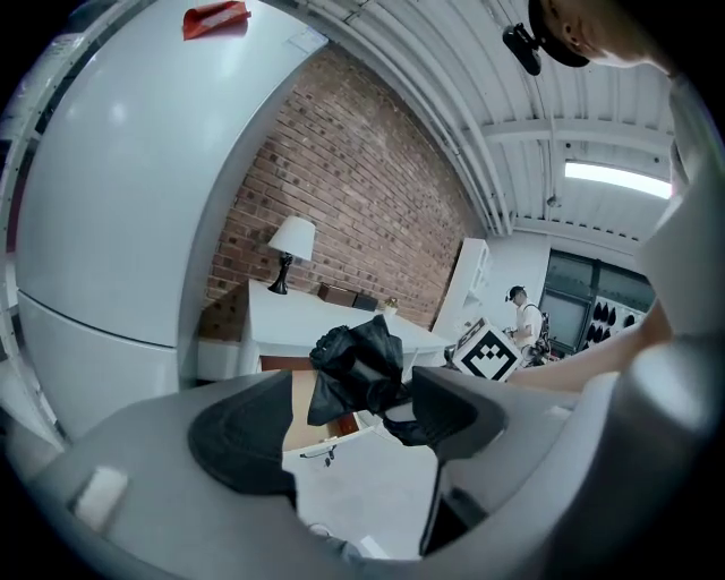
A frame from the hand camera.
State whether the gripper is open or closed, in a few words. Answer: Partly open, around black fabric
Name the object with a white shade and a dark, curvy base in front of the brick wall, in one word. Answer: Lamp
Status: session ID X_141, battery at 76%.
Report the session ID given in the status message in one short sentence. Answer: The session ID is X_141.
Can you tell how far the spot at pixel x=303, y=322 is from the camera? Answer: Estimated at 0.6 m.
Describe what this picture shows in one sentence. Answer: A fisheye view from a gripper shows a bunched-up black fabric item between its jaws, with a white cabinet, a lamp, a brick wall and people in the room beyond.
